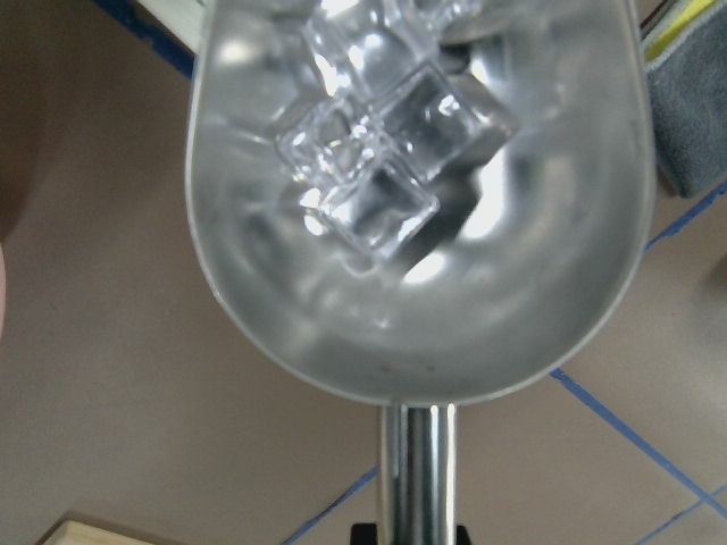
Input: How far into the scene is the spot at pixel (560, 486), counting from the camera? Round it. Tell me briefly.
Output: 53 cm, roughly.
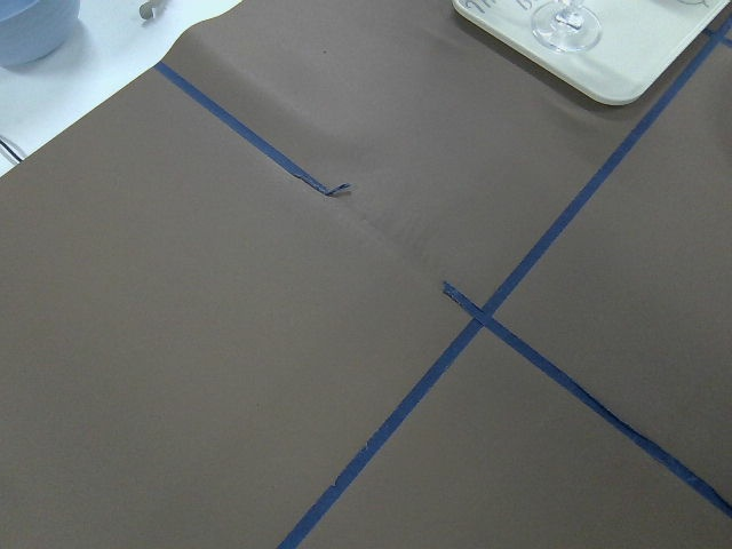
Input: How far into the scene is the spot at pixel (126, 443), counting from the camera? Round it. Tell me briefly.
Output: 38 cm, roughly.
